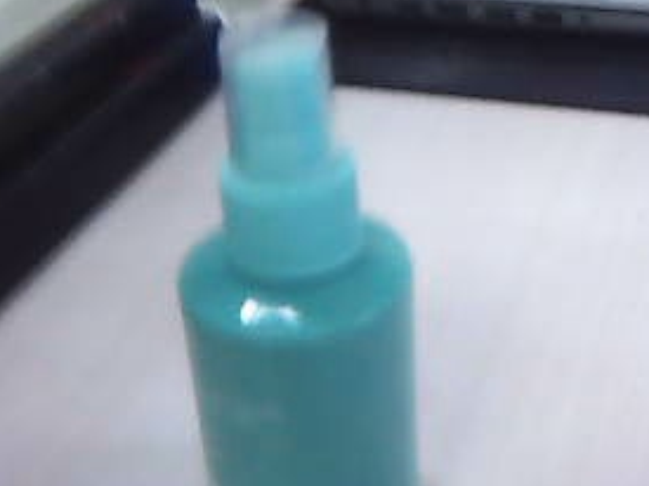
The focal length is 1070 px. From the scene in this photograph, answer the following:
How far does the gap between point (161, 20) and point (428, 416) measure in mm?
219

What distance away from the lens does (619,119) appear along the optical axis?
0.387 m

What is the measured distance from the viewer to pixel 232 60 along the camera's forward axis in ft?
0.606

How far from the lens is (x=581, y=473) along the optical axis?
0.809ft

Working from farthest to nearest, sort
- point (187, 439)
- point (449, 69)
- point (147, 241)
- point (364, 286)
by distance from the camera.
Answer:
point (449, 69) > point (147, 241) > point (187, 439) > point (364, 286)

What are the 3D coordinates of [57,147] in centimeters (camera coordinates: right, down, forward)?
(-8.6, -3.2, 35.9)

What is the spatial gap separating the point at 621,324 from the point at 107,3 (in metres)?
0.224

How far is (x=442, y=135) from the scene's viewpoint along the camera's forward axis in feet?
1.258

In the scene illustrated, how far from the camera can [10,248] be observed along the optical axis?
1.095 ft

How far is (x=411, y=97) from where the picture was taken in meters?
0.410

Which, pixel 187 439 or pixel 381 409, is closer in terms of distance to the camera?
pixel 381 409

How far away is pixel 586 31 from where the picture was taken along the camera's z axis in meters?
0.445

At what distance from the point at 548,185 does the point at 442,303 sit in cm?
7.4

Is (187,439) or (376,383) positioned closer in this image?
(376,383)

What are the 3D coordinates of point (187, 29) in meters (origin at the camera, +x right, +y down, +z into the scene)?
(-0.054, -0.085, 0.428)

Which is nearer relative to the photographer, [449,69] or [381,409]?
[381,409]

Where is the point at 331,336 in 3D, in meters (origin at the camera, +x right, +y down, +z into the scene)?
(0.001, 0.017, 0.196)

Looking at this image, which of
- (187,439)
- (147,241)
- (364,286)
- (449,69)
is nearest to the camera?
(364,286)

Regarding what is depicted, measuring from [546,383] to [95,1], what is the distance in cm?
22.5

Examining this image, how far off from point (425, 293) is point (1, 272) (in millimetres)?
124

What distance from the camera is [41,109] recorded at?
0.358 m

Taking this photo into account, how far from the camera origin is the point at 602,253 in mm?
317

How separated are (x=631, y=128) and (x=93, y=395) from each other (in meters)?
0.212
